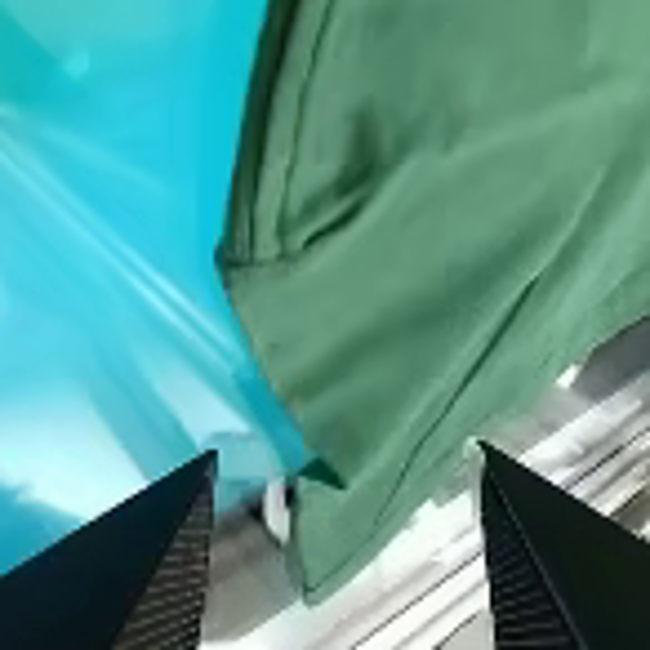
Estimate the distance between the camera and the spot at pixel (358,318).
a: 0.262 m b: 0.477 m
a
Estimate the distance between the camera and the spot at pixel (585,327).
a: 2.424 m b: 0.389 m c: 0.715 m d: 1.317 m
b
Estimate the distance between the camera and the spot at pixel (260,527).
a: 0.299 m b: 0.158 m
a
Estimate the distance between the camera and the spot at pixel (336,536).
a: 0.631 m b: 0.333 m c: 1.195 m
b
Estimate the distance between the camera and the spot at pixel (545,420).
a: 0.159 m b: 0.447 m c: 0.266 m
b
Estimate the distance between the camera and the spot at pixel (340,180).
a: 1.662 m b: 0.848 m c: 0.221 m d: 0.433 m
c
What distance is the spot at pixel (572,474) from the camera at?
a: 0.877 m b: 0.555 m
b
